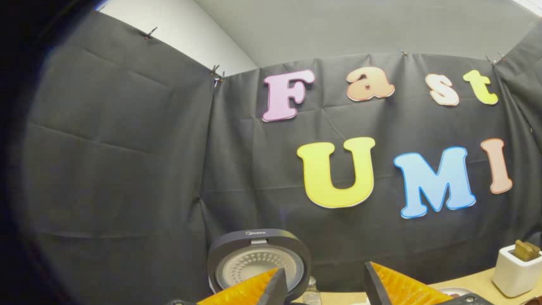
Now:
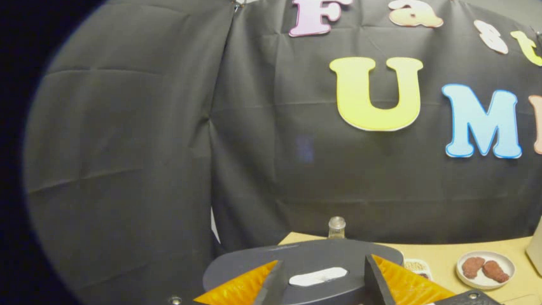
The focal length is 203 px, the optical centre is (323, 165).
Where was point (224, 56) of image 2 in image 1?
[208, 138]
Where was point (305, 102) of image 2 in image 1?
[280, 184]
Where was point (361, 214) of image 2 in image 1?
[334, 272]
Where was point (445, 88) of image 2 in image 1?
[397, 160]
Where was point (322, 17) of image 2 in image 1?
[289, 99]
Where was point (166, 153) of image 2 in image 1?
[168, 225]
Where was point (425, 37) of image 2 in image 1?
[379, 109]
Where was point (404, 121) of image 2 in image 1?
[361, 197]
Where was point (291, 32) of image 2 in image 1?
[264, 117]
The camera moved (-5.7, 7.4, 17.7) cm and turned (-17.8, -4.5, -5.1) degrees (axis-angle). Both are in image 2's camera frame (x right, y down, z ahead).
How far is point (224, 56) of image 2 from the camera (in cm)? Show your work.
Match in image 1: (208, 138)
Lens distortion: too large to triangulate
Depth ≈ 82.4 cm
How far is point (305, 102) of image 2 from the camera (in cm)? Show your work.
Match in image 1: (280, 184)
Lens distortion: too large to triangulate
Depth ≈ 74.7 cm
